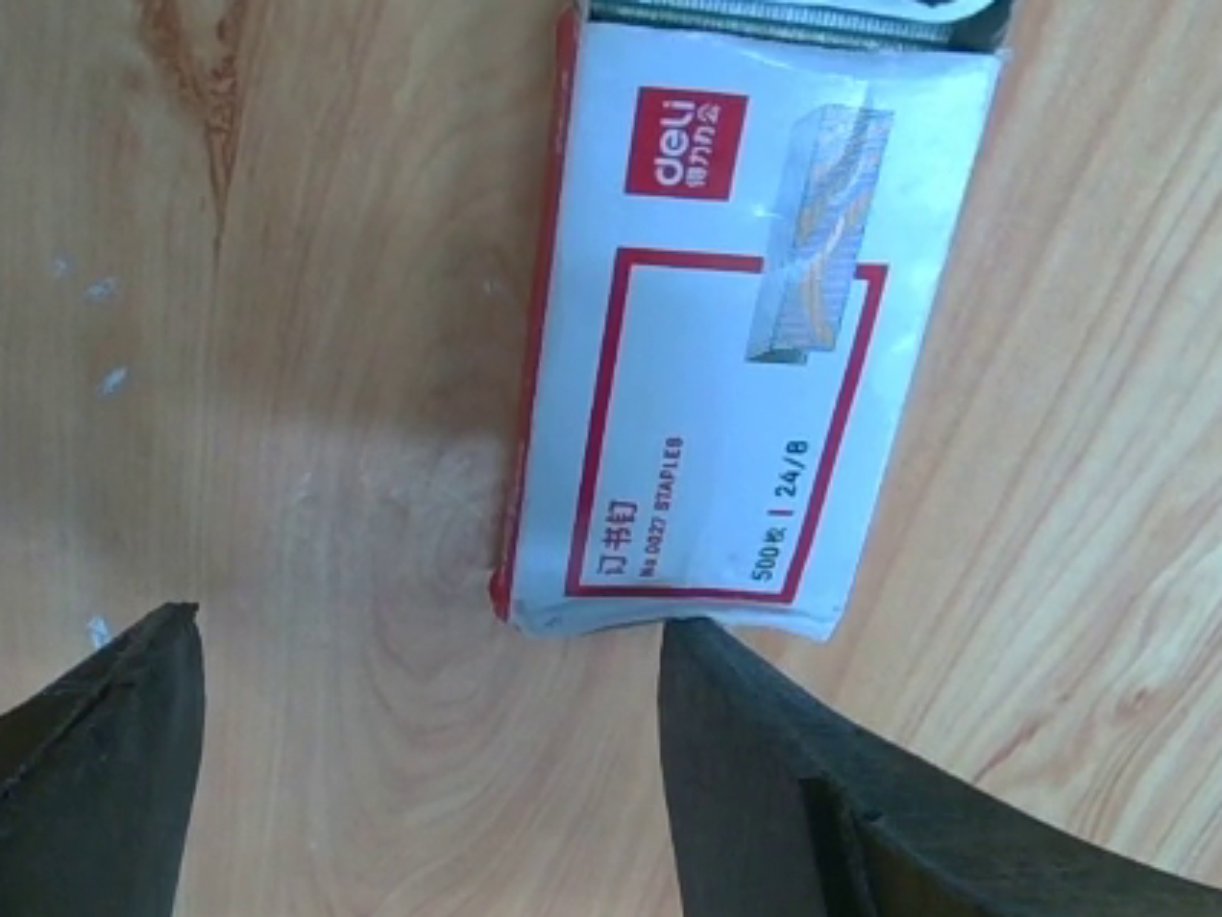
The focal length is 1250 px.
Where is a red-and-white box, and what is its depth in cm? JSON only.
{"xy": [762, 148], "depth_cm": 11.4}
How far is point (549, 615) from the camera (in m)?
0.145
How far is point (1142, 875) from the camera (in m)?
0.079
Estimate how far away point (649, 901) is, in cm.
18.6
